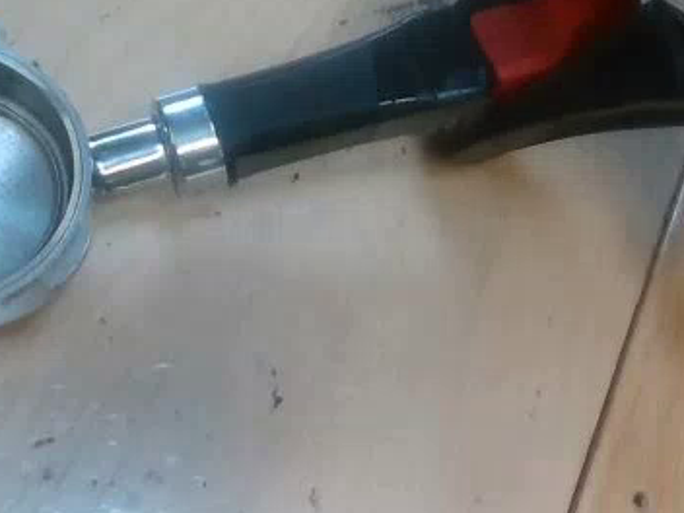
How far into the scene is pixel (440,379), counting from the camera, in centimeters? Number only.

30.6

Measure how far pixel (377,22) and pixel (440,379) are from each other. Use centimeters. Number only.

10.9

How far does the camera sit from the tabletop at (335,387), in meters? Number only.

0.296

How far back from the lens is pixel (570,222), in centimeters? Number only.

33.8

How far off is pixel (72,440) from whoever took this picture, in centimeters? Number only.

27.1

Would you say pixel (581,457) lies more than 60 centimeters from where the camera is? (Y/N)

N

